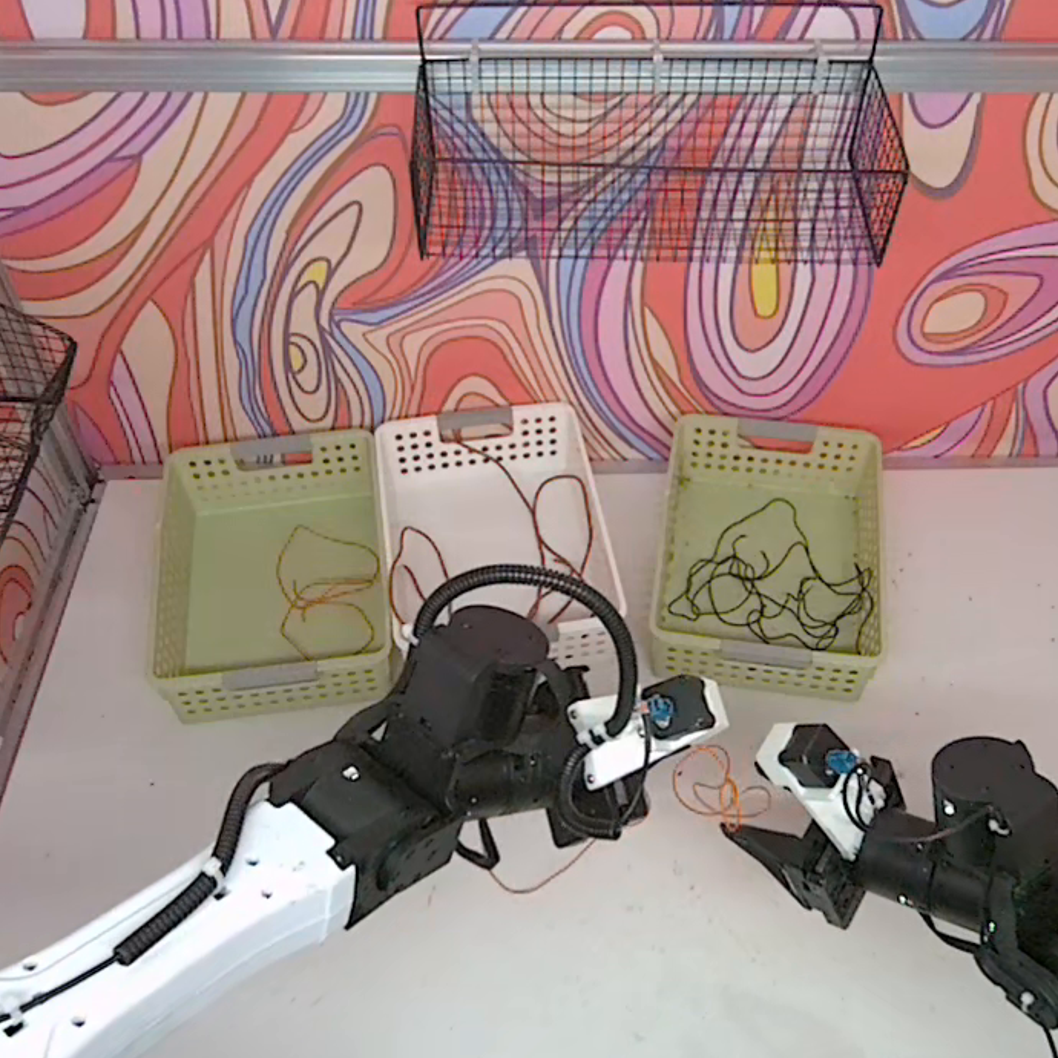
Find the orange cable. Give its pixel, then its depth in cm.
(331, 603), 109.7 cm
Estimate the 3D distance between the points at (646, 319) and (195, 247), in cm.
44.6
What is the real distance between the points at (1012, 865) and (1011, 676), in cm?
47.6
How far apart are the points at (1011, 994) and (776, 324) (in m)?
0.722
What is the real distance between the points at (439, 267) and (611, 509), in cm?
32.1
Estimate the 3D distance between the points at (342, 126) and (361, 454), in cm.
32.3
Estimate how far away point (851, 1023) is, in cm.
86.3
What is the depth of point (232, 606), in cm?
109.8
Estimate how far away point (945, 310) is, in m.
1.153
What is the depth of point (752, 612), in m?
1.093
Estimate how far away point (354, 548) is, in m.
1.143
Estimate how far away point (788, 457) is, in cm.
119.8
